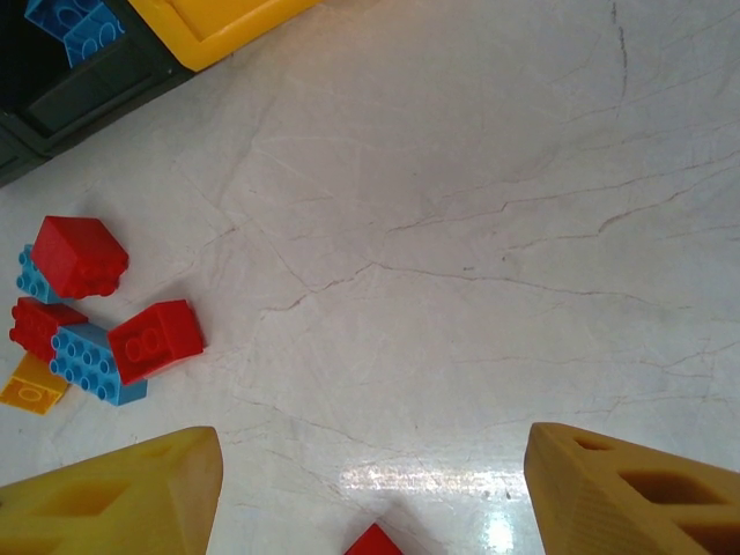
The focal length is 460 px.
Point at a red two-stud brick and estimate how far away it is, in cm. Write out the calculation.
Position in the image: (75, 253)
Edge pixels: (31, 256), (127, 260)
Apparent size = sqrt((127 - 31)^2 + (260 - 256)^2) = 96 px
Real size ≈ 5.5 cm
Distance from the camera = focal length * real size / apparent size = 460 * 5.5 / 96 = 26.4 cm
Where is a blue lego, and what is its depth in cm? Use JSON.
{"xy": [83, 361], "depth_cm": 26.6}
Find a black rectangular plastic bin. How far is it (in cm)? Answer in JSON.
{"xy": [54, 104], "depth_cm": 23.2}
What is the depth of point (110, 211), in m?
0.283
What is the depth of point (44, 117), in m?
0.240
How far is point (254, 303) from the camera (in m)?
0.234
